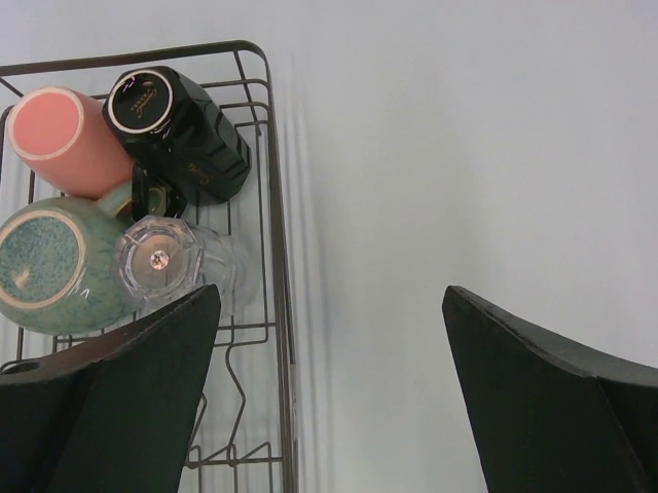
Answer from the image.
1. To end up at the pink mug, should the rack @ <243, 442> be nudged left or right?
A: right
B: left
B
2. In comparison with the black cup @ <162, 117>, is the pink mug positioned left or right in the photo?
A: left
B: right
A
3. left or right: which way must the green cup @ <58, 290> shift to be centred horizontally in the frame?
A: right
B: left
A
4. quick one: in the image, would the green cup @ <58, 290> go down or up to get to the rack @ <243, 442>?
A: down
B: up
A
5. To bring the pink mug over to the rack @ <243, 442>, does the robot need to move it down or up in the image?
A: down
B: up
A
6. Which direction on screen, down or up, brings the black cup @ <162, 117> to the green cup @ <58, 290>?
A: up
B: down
B
